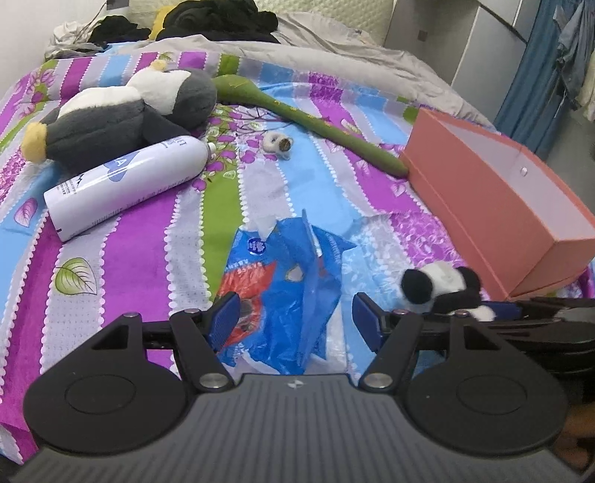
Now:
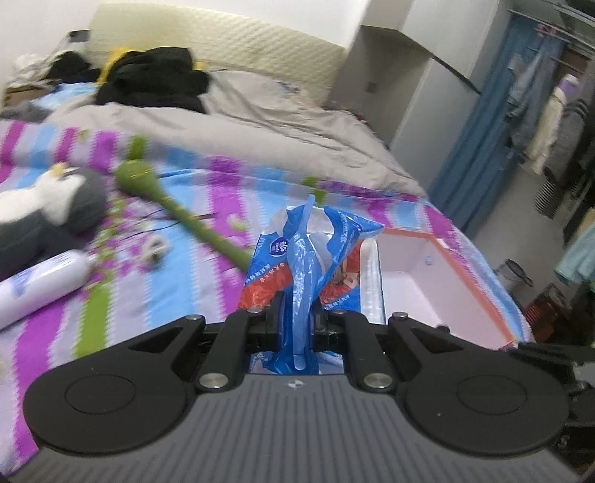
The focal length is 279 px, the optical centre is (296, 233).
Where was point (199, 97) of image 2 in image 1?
[271, 33]
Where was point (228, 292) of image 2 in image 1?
[364, 179]
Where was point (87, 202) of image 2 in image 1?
[197, 92]
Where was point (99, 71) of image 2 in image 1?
[148, 29]
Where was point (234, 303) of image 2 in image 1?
[373, 189]
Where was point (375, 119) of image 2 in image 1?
[429, 66]
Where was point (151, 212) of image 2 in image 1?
[260, 115]
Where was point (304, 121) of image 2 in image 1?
[377, 55]
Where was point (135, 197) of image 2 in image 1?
[235, 104]
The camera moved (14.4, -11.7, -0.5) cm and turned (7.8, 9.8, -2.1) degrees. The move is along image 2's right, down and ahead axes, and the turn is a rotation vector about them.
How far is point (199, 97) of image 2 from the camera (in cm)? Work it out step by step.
Same point in image 1: (271, 33)
Lens distortion: too large to triangulate
Depth ~ 93.3 cm
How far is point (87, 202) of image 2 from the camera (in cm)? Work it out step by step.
Same point in image 1: (197, 92)
Lens distortion: too large to triangulate
Depth ~ 36.2 cm
